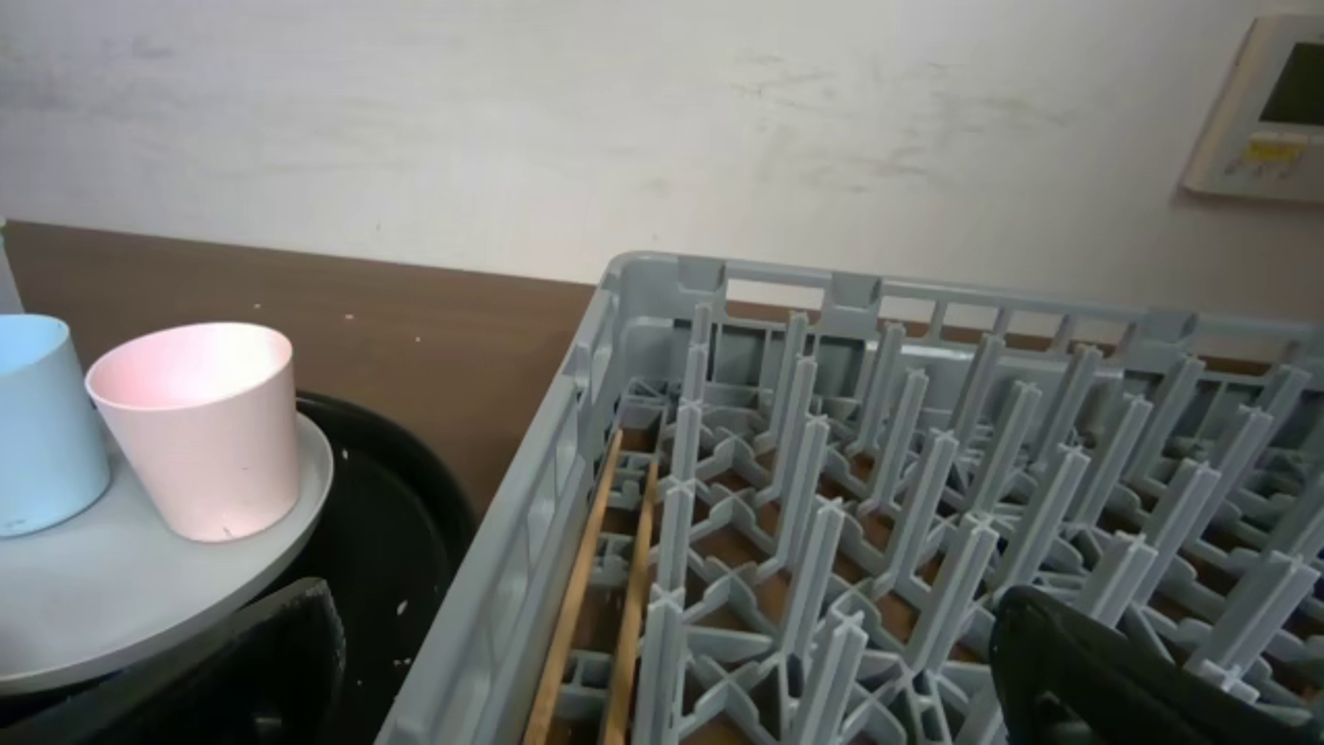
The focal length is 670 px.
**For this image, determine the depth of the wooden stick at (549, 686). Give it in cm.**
about 24.8 cm

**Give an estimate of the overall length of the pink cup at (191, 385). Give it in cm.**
about 10.0 cm

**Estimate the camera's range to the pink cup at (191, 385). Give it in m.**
about 0.320 m

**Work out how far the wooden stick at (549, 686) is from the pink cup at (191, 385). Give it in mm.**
about 226 mm

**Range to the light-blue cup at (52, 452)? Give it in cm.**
about 30.5 cm

